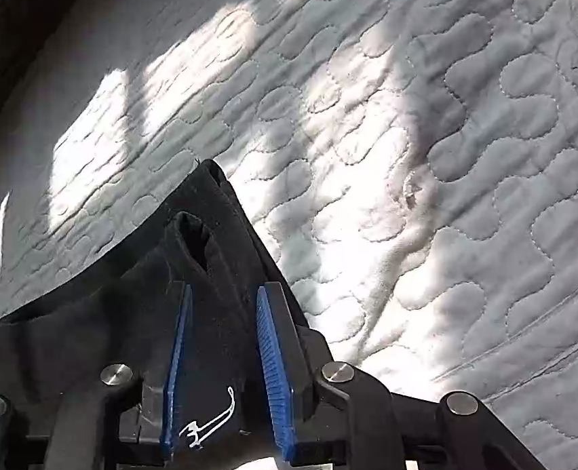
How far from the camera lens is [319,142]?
0.182 metres

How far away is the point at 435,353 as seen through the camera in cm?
13.9

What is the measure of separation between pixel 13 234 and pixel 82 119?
0.139 meters

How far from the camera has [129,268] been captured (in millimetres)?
217

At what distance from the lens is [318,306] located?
6.53 inches

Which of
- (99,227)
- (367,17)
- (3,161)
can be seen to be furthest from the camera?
(3,161)

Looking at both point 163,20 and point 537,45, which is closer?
point 537,45

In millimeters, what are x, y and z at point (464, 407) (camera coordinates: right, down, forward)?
(37, 36, 75)

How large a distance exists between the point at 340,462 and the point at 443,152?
0.379ft

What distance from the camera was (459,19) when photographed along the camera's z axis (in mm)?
150

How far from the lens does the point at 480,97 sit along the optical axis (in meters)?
0.143

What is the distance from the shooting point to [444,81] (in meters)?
0.151

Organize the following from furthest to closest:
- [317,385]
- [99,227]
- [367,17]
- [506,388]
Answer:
[99,227]
[367,17]
[506,388]
[317,385]

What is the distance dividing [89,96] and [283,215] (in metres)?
0.212

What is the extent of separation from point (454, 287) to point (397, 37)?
10.8cm

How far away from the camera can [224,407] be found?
0.535 feet

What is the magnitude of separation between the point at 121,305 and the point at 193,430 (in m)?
0.087

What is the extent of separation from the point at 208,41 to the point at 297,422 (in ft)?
0.728

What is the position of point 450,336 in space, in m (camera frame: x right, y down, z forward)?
(0.058, 0.037, 0.138)

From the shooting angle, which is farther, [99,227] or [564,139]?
[99,227]

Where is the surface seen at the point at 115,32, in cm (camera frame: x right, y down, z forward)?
(-13.9, -16.7, 28.9)

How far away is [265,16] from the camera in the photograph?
0.207 m

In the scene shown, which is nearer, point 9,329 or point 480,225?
point 480,225
